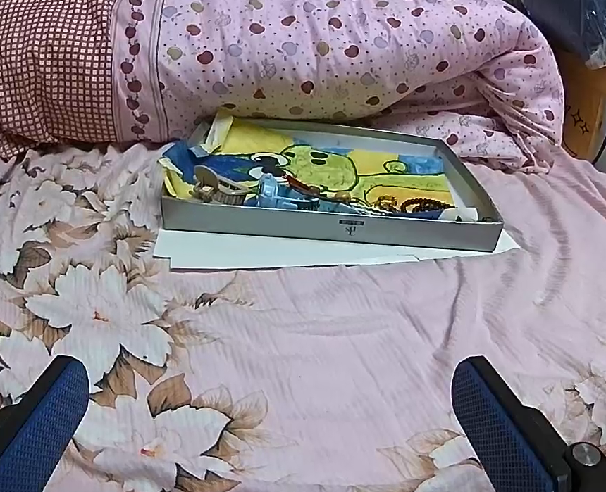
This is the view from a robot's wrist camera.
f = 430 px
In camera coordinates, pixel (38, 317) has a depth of 26.6 centimetres.
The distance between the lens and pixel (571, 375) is 27.5 centimetres.
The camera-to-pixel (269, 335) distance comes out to 29.4 centimetres.
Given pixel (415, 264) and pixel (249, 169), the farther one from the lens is pixel (249, 169).
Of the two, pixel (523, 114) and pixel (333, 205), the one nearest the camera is pixel (333, 205).
